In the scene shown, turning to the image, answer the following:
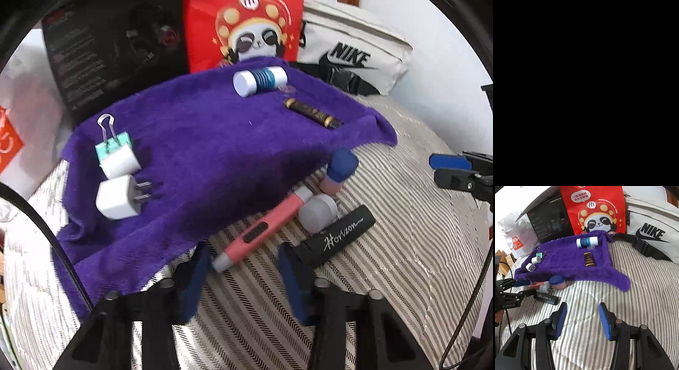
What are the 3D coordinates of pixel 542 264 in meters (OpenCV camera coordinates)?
(-0.172, -0.054, 0.301)

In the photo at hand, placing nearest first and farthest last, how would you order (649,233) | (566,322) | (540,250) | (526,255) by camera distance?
(566,322) → (649,233) → (540,250) → (526,255)

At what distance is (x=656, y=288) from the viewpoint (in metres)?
0.159

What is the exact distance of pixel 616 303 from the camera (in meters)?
0.162

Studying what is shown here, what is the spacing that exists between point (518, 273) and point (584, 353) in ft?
1.088

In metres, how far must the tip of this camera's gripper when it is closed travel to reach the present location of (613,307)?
0.066

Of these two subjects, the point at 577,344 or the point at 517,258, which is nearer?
the point at 577,344

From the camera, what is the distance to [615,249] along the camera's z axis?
0.910 feet

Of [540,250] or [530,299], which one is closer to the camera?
[530,299]

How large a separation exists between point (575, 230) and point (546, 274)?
0.241 metres

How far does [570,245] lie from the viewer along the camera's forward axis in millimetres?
340

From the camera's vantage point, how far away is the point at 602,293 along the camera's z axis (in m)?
0.183

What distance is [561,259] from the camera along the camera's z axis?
0.290 metres

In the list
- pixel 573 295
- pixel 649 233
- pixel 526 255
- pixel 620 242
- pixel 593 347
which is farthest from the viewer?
pixel 526 255

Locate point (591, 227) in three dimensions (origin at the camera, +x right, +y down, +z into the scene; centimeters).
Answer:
(2.0, -20.5, 31.1)

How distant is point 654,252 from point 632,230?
0.127m

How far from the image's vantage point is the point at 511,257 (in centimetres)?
59.0

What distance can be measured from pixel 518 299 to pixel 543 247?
297 millimetres

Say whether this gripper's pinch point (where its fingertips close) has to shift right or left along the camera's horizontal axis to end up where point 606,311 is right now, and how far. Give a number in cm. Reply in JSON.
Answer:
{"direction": "right", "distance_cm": 2.8}

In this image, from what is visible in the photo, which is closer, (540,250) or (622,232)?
(622,232)

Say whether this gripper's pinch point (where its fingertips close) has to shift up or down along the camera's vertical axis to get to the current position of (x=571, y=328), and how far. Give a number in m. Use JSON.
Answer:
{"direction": "down", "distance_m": 0.054}

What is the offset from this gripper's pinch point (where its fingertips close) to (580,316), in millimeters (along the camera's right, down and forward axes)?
(-8, 32, 32)

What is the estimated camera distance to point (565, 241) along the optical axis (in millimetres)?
343

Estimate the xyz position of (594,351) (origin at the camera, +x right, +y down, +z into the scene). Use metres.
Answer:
(0.015, 0.125, 0.108)

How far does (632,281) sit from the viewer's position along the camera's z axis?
0.187 m

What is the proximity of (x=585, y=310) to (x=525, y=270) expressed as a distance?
284mm

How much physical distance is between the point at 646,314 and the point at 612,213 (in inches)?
13.30
